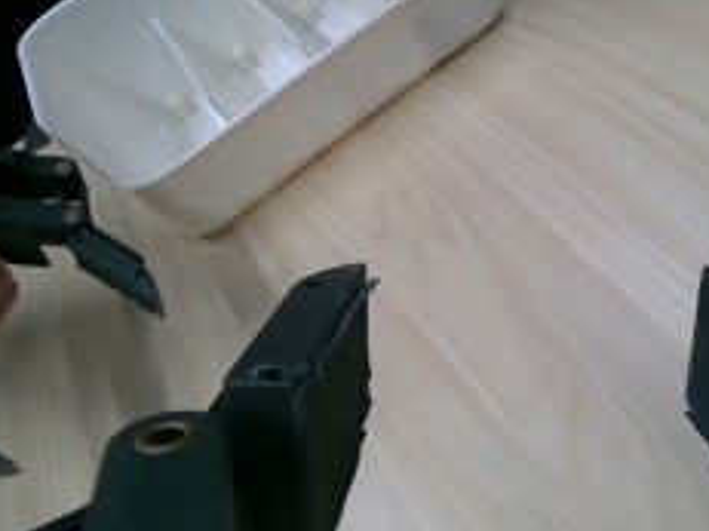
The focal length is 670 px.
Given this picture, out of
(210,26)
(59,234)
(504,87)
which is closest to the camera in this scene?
(59,234)

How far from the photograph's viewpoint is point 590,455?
202 mm

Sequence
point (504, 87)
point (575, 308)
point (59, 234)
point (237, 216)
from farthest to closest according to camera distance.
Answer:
point (237, 216), point (504, 87), point (59, 234), point (575, 308)

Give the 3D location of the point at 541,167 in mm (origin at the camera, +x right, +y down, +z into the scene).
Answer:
(82, -43, 283)

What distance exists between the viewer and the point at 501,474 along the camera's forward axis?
0.21m

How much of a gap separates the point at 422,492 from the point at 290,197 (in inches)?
7.24

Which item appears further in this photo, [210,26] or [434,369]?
[210,26]

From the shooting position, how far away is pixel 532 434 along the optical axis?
8.50 inches

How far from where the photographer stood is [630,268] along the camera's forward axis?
0.761 feet

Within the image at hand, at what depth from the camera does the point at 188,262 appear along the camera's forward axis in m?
0.37

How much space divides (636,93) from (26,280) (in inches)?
14.45

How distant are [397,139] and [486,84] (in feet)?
0.18

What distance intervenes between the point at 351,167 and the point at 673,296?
183mm

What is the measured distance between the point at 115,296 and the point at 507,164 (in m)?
0.22

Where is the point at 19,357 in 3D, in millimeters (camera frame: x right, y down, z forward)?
(-177, 49, 392)

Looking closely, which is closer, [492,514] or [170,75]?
[492,514]

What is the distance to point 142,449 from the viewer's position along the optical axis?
0.229ft

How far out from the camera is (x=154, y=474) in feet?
0.22

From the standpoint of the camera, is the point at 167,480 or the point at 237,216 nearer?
the point at 167,480

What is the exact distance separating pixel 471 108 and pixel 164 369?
0.633 ft

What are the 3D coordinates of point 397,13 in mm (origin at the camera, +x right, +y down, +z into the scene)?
(21, -121, 321)

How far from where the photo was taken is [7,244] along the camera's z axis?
289mm

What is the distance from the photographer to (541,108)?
30.5 centimetres
